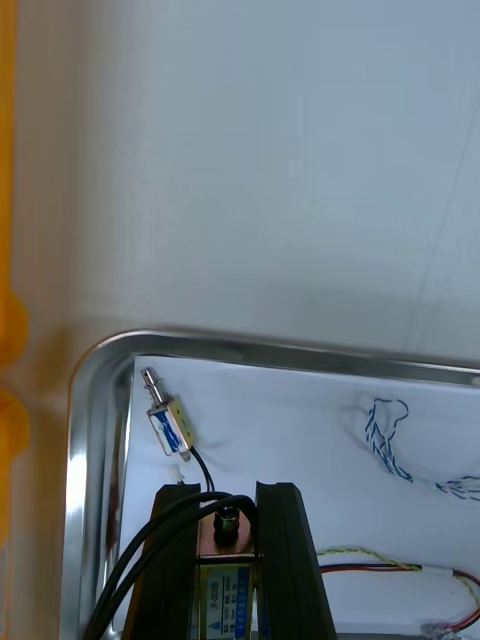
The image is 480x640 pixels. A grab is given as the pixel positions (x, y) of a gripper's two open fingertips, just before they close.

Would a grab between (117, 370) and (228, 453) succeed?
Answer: No

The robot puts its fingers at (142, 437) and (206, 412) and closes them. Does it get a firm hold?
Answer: Yes

